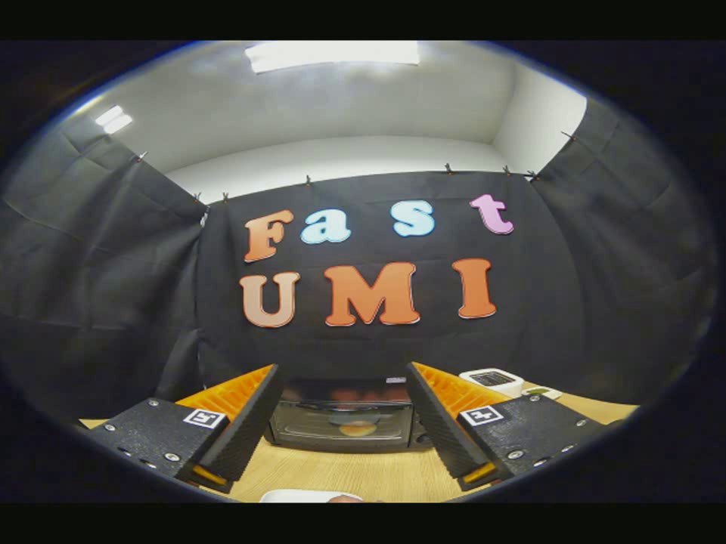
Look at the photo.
checking depth order, the surface at 229,282 or the surface at 258,457 nearer the camera?
(1) the surface at 229,282
(2) the surface at 258,457
2

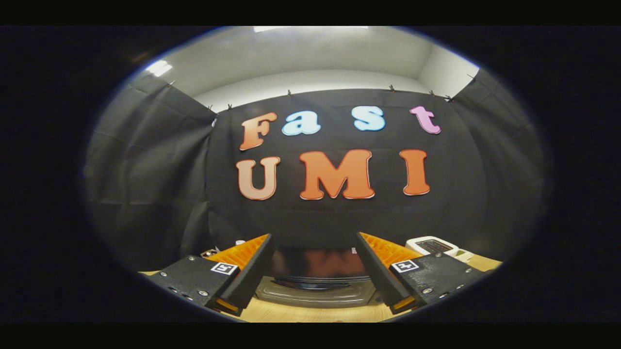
checking depth order, the surface at 351,140 or the surface at 245,217 nearer the camera?
(1) the surface at 351,140
(2) the surface at 245,217
1

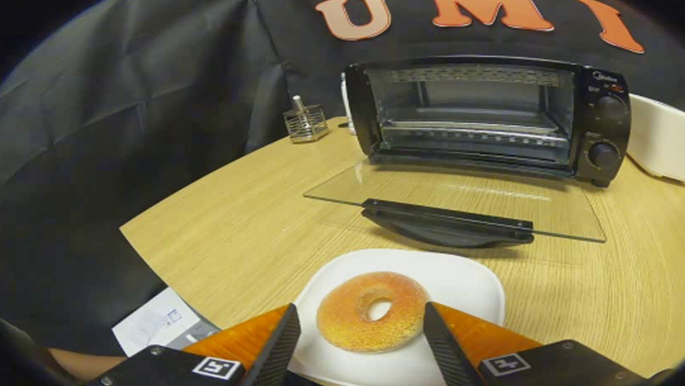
checking depth order, the surface at 229,370 or the surface at 446,345 nearer the camera?
(1) the surface at 229,370
(2) the surface at 446,345
1

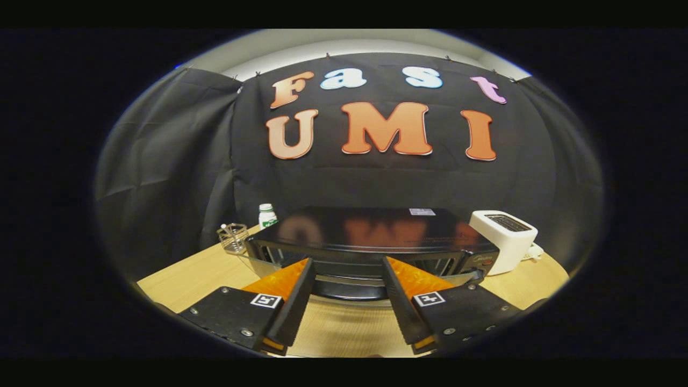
checking depth order, the surface at 414,142 or the surface at 342,199 nearer the camera?
(1) the surface at 342,199
(2) the surface at 414,142
2

